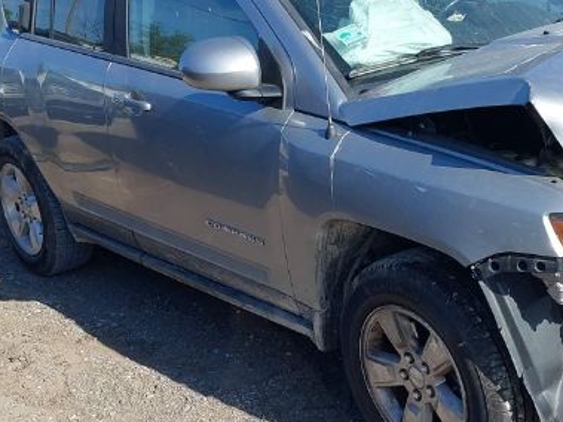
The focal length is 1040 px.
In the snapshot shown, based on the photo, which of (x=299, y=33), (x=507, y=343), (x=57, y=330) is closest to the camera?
(x=507, y=343)

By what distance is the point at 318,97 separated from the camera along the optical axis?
11.8 feet

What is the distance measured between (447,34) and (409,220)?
101 centimetres

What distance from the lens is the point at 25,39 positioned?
5.47 metres

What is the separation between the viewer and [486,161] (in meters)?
3.10

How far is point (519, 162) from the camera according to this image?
309cm

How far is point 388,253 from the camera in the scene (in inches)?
142

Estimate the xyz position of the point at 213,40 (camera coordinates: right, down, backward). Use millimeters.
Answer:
(-240, -604, -3710)

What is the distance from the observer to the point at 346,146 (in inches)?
136

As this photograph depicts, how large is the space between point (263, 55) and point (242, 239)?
726 millimetres

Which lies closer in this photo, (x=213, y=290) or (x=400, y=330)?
(x=400, y=330)

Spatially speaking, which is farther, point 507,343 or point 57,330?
point 57,330

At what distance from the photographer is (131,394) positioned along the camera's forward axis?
4.49m

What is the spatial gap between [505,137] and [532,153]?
0.13 metres

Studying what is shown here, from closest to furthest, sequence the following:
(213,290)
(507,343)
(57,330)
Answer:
(507,343) < (213,290) < (57,330)

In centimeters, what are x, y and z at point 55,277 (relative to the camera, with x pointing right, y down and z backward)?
(-124, 36, -590)

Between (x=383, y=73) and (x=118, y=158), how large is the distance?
1.50 meters

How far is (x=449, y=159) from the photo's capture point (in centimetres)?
317

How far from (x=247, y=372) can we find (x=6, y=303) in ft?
5.81

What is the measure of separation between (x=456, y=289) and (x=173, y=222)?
1632 mm

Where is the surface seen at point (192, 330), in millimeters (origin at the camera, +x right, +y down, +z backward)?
(-419, 568, -5006)

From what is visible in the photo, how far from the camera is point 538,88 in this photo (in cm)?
291

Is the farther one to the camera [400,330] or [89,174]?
[89,174]
